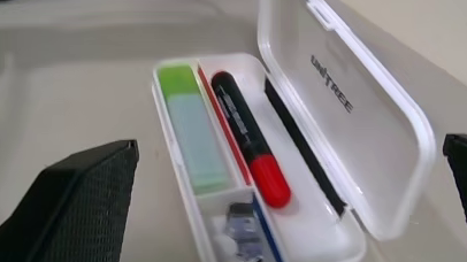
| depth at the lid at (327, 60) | 272 mm. |
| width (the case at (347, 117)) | 130 mm. |
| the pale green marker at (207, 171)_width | 25 mm. |
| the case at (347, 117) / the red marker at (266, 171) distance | 57 mm. |
